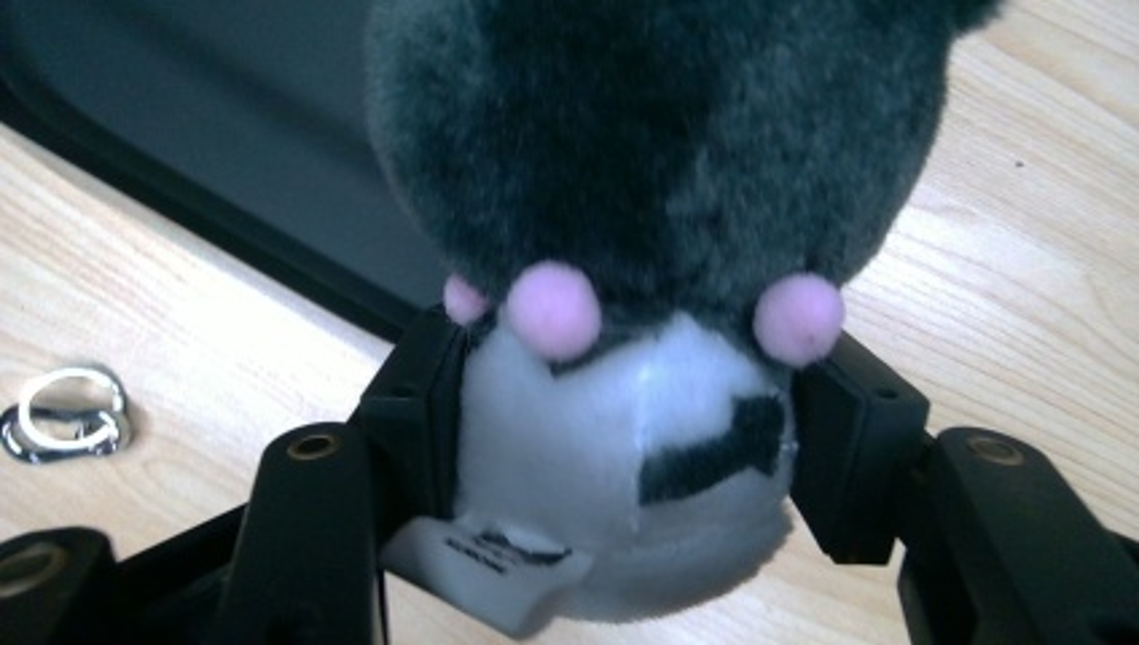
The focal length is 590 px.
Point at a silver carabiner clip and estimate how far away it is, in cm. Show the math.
Location: (98, 423)
Edges: (57, 372), (68, 457)
Apparent size = √((68 - 57)² + (457 - 372)²) = 86 px
Actual size ≈ 3.2 cm
Depth = focal length × actual size / apparent size = 590 × 3.2 / 86 = 22.0 cm
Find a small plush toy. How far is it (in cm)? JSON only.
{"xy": [646, 305], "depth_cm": 7.2}
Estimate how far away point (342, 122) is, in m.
0.211
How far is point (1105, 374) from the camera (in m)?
0.203
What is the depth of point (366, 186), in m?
0.211
